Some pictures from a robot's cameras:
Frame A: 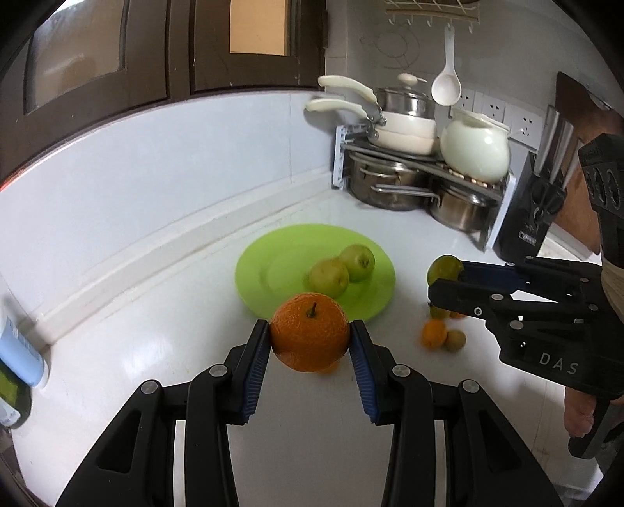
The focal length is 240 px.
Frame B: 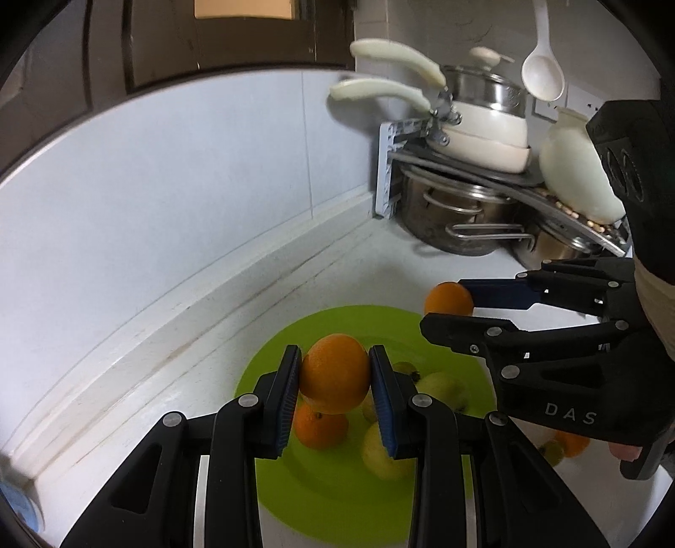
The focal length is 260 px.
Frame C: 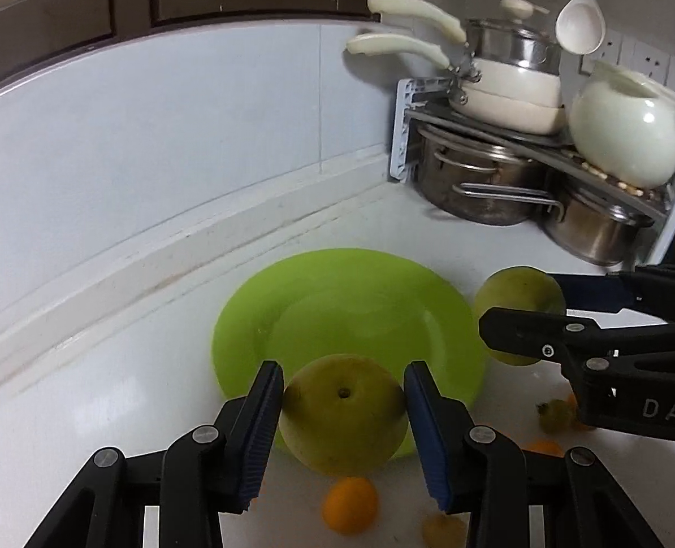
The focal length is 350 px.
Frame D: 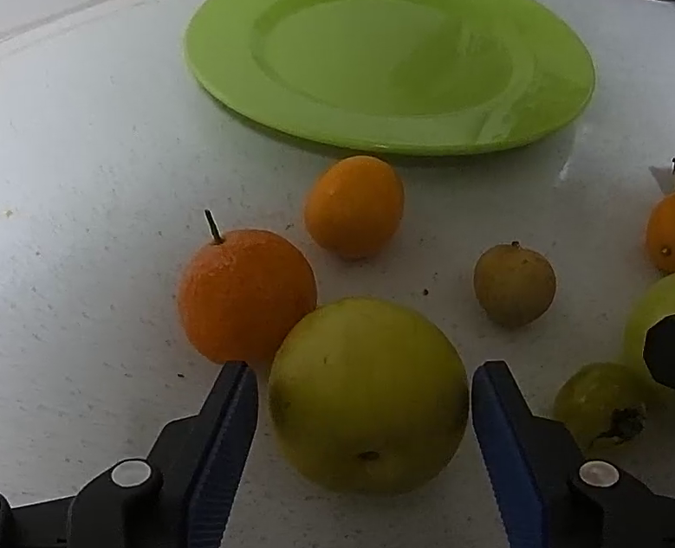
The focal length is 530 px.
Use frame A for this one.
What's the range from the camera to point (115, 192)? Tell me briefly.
Looks like 9.6 in.
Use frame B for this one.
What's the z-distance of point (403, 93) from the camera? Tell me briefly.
9.6 in.
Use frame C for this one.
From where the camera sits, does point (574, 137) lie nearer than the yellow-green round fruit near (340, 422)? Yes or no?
no
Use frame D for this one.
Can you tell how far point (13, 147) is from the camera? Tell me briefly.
8.9 in from the camera.
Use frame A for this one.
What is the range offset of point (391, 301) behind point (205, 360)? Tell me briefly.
by 2.9 in
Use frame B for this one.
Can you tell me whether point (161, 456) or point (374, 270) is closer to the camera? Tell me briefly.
Point (161, 456), it seems.
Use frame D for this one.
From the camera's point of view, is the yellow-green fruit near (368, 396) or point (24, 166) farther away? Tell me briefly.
I think point (24, 166).
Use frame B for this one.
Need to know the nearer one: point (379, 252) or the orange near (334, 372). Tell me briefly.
It's the orange near (334, 372).
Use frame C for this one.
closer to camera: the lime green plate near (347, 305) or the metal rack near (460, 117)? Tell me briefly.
The lime green plate, I think.
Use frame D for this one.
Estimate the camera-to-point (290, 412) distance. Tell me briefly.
Somewhere near 4.5 in.
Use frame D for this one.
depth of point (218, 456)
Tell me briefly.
Maybe 3.5 in.
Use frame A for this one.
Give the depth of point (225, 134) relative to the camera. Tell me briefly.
Depth: 13.3 in.
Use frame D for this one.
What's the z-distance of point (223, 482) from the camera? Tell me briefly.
Somewhere near 3.5 in.
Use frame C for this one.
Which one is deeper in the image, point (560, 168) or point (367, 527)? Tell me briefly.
The more distant is point (560, 168).
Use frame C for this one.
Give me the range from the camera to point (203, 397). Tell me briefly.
Close to 9.6 in.
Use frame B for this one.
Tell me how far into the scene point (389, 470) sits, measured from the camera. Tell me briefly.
The camera is 5.2 in from point (389, 470).
